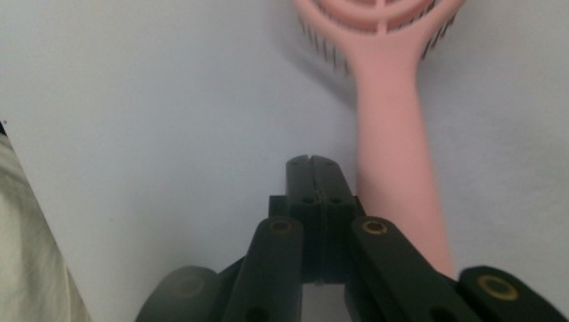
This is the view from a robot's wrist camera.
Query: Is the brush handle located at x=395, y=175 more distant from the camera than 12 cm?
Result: No
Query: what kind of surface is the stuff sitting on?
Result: A plain white, flat surface
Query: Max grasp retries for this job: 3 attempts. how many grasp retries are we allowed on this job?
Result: The job allows up to 3 grasp attempts as retries.
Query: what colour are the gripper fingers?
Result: The gripper fingers are black.
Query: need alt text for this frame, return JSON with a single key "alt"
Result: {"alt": "Closed gripper fingers next to the handle of a pink vented hairbrush"}
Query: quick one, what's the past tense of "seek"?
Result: Sought
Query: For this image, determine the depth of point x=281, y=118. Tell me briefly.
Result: The depth is 13.3 cm.
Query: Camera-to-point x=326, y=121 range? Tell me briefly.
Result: 11.7 cm or so.
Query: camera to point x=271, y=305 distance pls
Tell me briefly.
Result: 4.9 cm or so.
